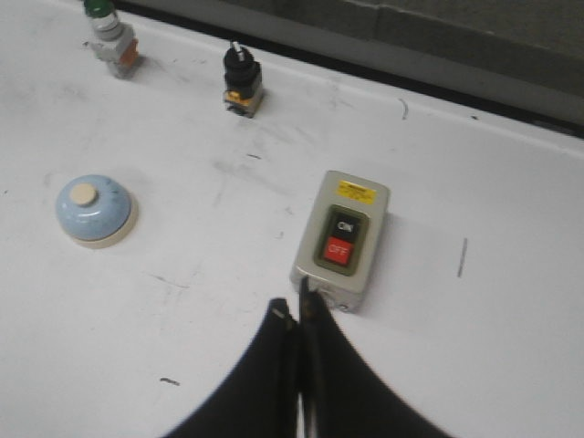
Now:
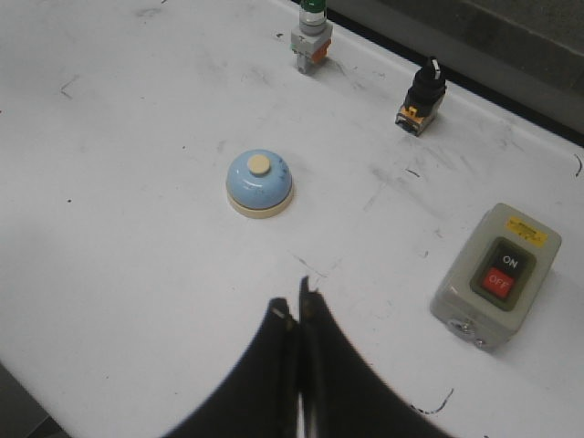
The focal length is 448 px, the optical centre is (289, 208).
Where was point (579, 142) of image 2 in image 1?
[401, 85]
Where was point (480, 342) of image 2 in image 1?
[343, 307]
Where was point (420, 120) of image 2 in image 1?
[246, 103]
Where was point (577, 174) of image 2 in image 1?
[404, 117]
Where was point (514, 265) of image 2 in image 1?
[349, 229]
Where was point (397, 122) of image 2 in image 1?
[228, 108]
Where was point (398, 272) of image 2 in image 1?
[257, 260]
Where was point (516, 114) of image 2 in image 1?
[339, 72]
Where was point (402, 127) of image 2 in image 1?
[234, 112]
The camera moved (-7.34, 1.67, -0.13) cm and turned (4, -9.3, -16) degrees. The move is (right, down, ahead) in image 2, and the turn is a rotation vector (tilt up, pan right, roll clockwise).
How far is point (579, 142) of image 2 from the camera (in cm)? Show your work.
Match in image 1: (401, 85)
Lens distortion: small
With the camera's turn undone = (401, 85) rotated by (-4, 9.3, 16) degrees = (507, 159)
Shift in x = 507 - 579 = -72 px
Pixels from centre = 507 - 289 = 218 px
Depth = (focal length × move right - pixels from centre × move ahead) / shift = (448 × (-7.34) - 218 × (-0.13)) / (-72) = (-3288.32 - (-28.34)) / (-72) = -3259.98 / (-72) = 45.3 cm
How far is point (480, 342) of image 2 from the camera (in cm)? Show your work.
Match in image 1: (343, 307)
Lens distortion: small
With the camera's turn undone = (343, 307) rotated by (-4, 9.3, 16) degrees = (384, 365)
Shift in x = 384 - 480 = -96 px
Pixels from centre = 384 - 289 = 95 px
Depth = (focal length × move right - pixels from centre × move ahead) / shift = (448 × (-7.34) - 95 × (-0.13)) / (-96) = (-3288.32 - (-12.35)) / (-96) = -3275.97 / (-96) = 34.1 cm
